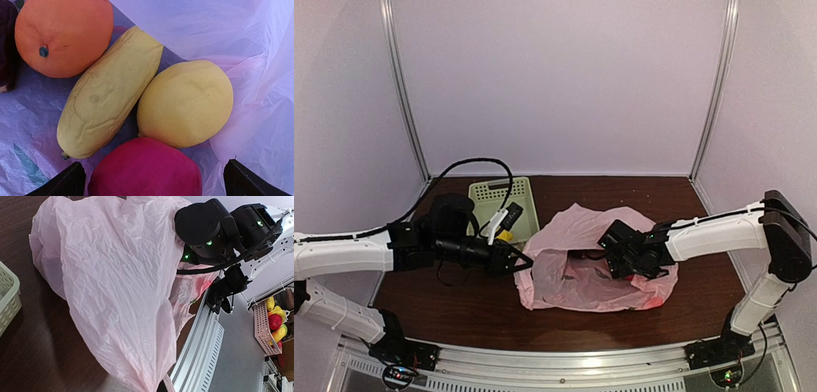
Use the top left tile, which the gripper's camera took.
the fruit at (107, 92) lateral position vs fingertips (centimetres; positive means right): -2.8
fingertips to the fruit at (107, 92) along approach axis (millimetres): 24
